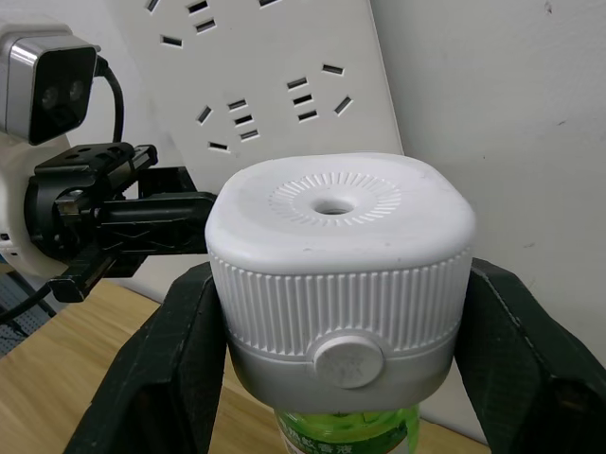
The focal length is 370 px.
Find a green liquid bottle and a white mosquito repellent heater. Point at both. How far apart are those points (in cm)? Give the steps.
Green liquid bottle: at (380, 432), depth ≈ 8.5 cm
White mosquito repellent heater: at (339, 251), depth ≈ 6.5 cm
Difference in the image plane ≈ 4.5 cm
Depth difference = 8.5 − 6.5 = 2.0 cm
Straight-line distance = √(difference in the image plane² + depth difference²) = √(4.5² + 2.0²) = 4.9 cm
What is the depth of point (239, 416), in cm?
34.4
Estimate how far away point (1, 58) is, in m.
0.120
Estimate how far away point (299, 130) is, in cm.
14.7
